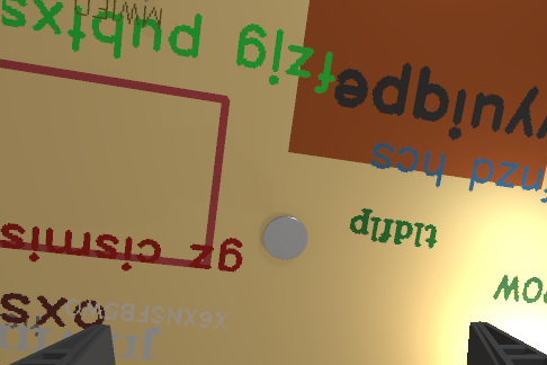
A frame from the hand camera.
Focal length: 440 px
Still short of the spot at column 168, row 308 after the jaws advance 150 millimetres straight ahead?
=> no
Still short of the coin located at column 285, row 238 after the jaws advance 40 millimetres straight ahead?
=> yes
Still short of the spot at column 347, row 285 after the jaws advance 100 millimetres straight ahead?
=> no
